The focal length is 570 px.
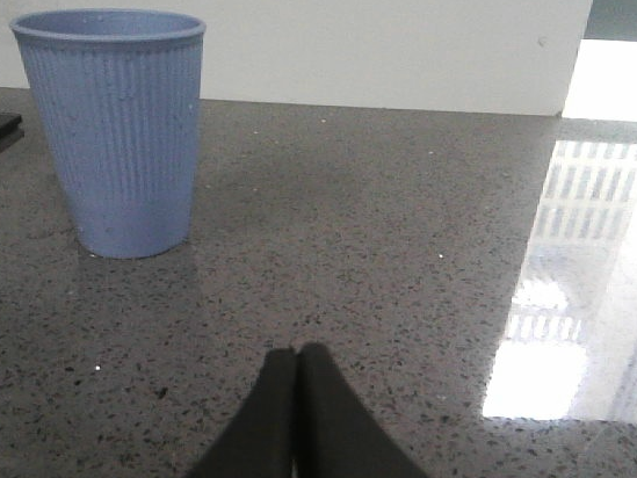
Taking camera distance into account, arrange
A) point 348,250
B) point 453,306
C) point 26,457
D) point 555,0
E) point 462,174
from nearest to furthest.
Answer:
point 26,457, point 453,306, point 348,250, point 462,174, point 555,0

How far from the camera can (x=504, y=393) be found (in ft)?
0.704

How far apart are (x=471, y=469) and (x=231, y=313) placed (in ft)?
0.373

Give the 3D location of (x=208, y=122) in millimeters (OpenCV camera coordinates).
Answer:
(-92, -98, 473)

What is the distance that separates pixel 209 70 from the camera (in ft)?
1.729

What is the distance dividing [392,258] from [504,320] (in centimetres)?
6.6

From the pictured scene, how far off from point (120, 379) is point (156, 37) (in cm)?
13.3

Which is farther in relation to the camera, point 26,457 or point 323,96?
point 323,96

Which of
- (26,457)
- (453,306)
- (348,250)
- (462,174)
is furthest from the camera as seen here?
(462,174)

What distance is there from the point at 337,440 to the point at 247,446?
0.012 metres

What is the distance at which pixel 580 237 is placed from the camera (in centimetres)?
33.3

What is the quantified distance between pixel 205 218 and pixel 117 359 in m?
0.123

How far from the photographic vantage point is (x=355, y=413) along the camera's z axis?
0.284 ft

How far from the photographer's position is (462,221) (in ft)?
1.122

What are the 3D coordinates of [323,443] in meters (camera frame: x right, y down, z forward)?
(0.001, 0.028, 0.078)

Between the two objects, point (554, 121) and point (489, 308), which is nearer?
point (489, 308)

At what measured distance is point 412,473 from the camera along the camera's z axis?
7.2 centimetres

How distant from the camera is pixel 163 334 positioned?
9.08 inches

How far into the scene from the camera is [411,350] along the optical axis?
0.761 feet

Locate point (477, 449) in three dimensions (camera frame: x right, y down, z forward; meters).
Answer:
(0.052, 0.069, 0.190)

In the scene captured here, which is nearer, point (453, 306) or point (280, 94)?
point (453, 306)

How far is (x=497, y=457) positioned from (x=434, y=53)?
16.39 inches

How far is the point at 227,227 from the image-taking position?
31.5 centimetres
